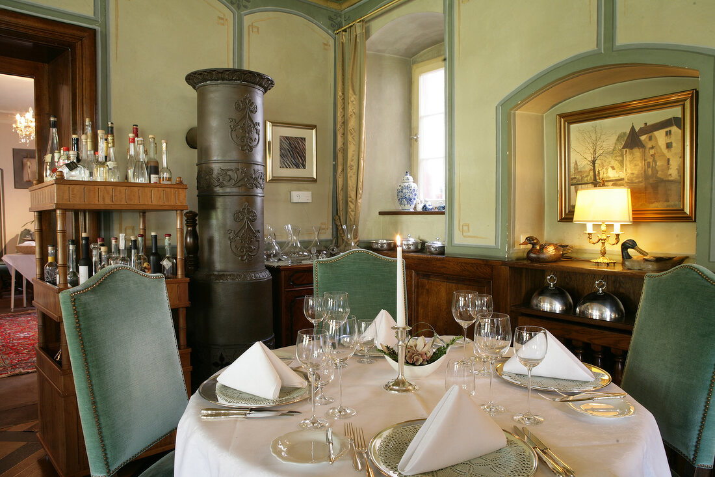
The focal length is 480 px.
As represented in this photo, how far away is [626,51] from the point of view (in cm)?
236

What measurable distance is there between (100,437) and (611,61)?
267 centimetres

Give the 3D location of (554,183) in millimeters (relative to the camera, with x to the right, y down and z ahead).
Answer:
(1290, -363, 3135)

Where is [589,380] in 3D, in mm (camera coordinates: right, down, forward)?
(627, 383, 1290)

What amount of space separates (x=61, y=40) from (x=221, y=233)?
1.62 metres

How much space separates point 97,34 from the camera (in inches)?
123

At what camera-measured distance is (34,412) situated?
304 cm

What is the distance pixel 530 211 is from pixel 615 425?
219 cm

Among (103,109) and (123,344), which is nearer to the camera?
(123,344)

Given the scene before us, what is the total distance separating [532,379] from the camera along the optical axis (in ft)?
4.35

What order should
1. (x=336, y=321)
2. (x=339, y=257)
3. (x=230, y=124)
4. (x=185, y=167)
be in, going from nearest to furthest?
(x=336, y=321)
(x=339, y=257)
(x=230, y=124)
(x=185, y=167)

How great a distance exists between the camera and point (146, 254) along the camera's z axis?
129 inches

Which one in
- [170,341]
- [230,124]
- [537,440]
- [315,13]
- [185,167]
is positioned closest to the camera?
[537,440]

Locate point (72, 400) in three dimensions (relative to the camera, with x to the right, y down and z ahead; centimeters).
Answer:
(-133, 76, 223)

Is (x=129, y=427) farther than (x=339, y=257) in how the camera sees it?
No

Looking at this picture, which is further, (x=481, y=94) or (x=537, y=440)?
(x=481, y=94)

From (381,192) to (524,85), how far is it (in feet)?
5.47

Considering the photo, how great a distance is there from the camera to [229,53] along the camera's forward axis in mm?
3686

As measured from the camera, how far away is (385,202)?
13.9 ft

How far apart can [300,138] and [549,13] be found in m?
2.14

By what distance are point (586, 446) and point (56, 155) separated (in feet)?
9.20

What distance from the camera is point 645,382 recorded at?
4.73 ft

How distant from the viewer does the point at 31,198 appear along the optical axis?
107 inches
